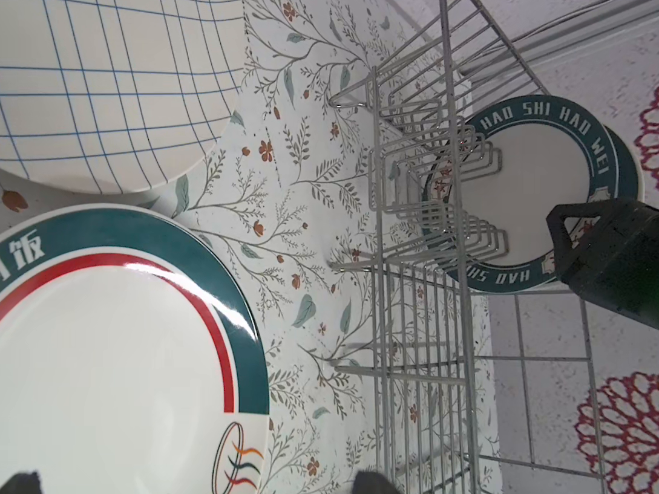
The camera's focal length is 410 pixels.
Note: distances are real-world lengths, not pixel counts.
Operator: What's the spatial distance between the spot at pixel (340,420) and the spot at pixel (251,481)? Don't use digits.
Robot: fourteen centimetres
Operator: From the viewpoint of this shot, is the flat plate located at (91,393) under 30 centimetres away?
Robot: yes
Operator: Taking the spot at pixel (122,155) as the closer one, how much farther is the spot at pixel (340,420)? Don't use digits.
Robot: sixteen centimetres
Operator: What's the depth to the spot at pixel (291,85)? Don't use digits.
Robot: thirty-six centimetres
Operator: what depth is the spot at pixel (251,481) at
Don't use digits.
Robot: twenty-three centimetres
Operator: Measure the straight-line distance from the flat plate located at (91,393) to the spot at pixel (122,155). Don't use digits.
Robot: twelve centimetres
